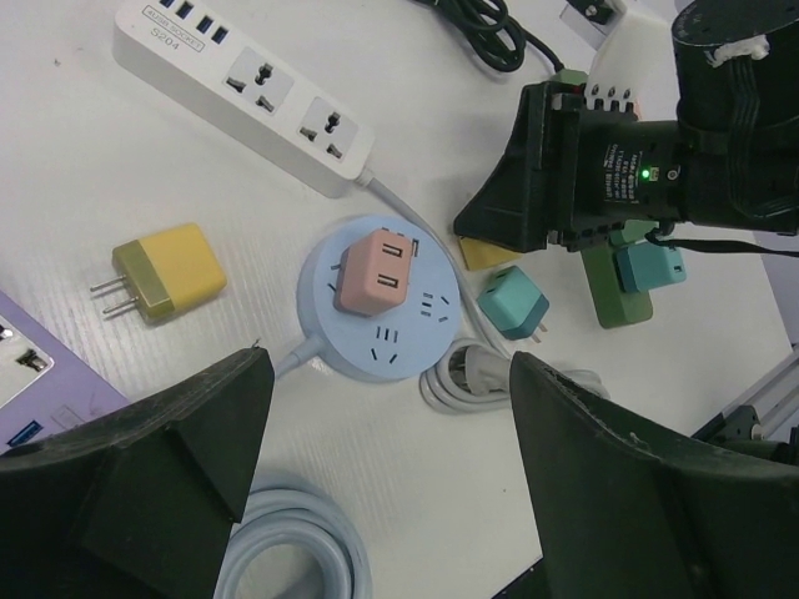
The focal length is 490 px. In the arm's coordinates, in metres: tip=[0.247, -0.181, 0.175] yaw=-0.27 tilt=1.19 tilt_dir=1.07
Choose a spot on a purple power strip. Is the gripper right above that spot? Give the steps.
Purple power strip: pixel (68, 393)
Where the gripper would land: (257, 387)
Offset right in the picture ~ -0.092 m
Offset up in the picture ~ -0.009 m
Picture right, in the arm's axes = (cos(yaw), sin(yaw)) = (cos(-0.27), sin(-0.27)) = (0.964, -0.267)
Picture up, in the arm's axes = (-sin(yaw), cos(yaw)) = (0.267, 0.964)
Move = offset right * picture right + offset up * picture up = -0.092 * (0.964, -0.267) + (-0.009) * (0.267, 0.964) = (-0.091, 0.016) m
Goal = tip + move = (0.247, -0.181) + (-0.091, 0.016) = (0.156, -0.165) m
Distance to move = sqrt((-0.091)**2 + 0.016**2) = 0.092 m
Lined up (within 0.02 m)? 0.092 >= 0.02, so no
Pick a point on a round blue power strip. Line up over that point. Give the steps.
Round blue power strip: pixel (392, 346)
Where the gripper would land: (257, 387)
Offset right in the picture ~ 0.074 m
Offset up in the picture ~ 0.028 m
Picture right, in the arm's axes = (cos(yaw), sin(yaw)) = (cos(-0.27), sin(-0.27)) = (0.964, -0.267)
Picture up, in the arm's axes = (-sin(yaw), cos(yaw)) = (0.267, 0.964)
Move = offset right * picture right + offset up * picture up = 0.074 * (0.964, -0.267) + 0.028 * (0.267, 0.964) = (0.079, 0.007) m
Goal = tip + move = (0.247, -0.181) + (0.079, 0.007) = (0.326, -0.174) m
Distance to move = sqrt(0.079**2 + 0.007**2) = 0.079 m
Lined up already (within 0.02 m)? 0.079 >= 0.02, so no
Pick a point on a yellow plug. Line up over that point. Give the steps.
Yellow plug: pixel (170, 271)
Where the gripper would land: (257, 387)
Offset right in the picture ~ -0.057 m
Offset up in the picture ~ 0.055 m
Picture right, in the arm's axes = (cos(yaw), sin(yaw)) = (cos(-0.27), sin(-0.27)) = (0.964, -0.267)
Picture up, in the arm's axes = (-sin(yaw), cos(yaw)) = (0.267, 0.964)
Move = offset right * picture right + offset up * picture up = -0.057 * (0.964, -0.267) + 0.055 * (0.267, 0.964) = (-0.040, 0.068) m
Goal = tip + move = (0.247, -0.181) + (-0.040, 0.068) = (0.207, -0.113) m
Distance to move = sqrt((-0.040)**2 + 0.068**2) = 0.079 m
Lined up already (within 0.02 m)? 0.079 >= 0.02, so no
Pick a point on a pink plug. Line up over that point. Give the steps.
Pink plug: pixel (376, 265)
Where the gripper would land: (257, 387)
Offset right in the picture ~ 0.039 m
Offset up in the picture ~ 0.062 m
Picture right, in the arm's axes = (cos(yaw), sin(yaw)) = (cos(-0.27), sin(-0.27)) = (0.964, -0.267)
Picture up, in the arm's axes = (-sin(yaw), cos(yaw)) = (0.267, 0.964)
Move = offset right * picture right + offset up * picture up = 0.039 * (0.964, -0.267) + 0.062 * (0.267, 0.964) = (0.054, 0.049) m
Goal = tip + move = (0.247, -0.181) + (0.054, 0.049) = (0.301, -0.132) m
Distance to move = sqrt(0.054**2 + 0.049**2) = 0.073 m
Lined up already (within 0.02 m)? 0.073 >= 0.02, so no
